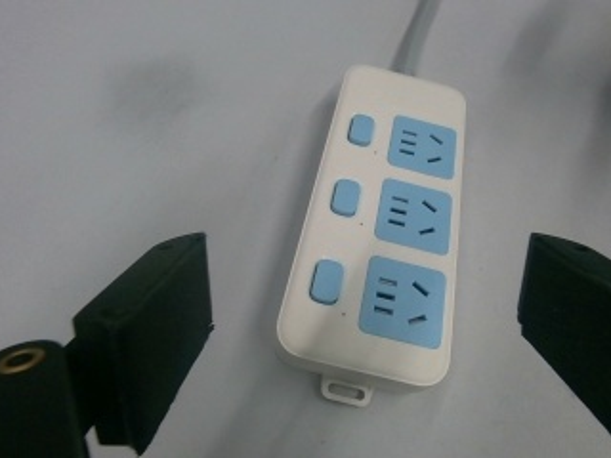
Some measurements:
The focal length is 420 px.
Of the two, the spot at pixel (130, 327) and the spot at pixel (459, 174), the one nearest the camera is the spot at pixel (130, 327).
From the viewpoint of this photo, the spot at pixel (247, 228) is 21cm away.
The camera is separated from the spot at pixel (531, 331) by 9cm.
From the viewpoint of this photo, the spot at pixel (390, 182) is 20cm away.
